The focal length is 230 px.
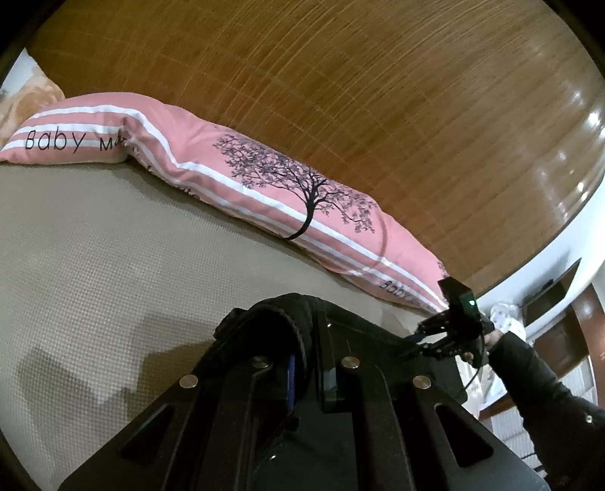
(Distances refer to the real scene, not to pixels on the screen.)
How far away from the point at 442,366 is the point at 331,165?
1.465 ft

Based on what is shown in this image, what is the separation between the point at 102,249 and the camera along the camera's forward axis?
0.147m

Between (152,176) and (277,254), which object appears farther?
(277,254)

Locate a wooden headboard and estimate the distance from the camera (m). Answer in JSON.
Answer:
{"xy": [340, 76], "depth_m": 0.301}

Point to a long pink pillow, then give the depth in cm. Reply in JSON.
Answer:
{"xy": [265, 189], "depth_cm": 25.0}

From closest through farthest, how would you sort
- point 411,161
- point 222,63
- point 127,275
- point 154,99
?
point 127,275 → point 154,99 → point 222,63 → point 411,161

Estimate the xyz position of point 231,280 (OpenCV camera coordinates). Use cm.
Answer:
(-7.3, 2.5, 23.2)

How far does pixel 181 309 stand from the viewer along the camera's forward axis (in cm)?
17.7

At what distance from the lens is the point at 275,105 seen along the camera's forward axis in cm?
34.0

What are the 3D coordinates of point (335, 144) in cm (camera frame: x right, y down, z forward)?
(6.0, -21.1, 40.1)

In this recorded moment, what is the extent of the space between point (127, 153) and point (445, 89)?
1.694 feet

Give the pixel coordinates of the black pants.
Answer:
(363, 340)

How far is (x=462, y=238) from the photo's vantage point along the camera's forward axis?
0.599m

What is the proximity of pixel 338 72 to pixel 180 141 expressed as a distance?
0.916 ft

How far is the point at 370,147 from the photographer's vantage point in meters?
0.407

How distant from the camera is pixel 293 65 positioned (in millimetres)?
287

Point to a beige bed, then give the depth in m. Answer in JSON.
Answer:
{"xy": [114, 272], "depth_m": 0.147}

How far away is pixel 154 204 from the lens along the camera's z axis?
211 millimetres

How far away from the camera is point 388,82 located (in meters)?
0.303

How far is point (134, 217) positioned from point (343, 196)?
270 millimetres

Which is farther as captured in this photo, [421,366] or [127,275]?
[421,366]
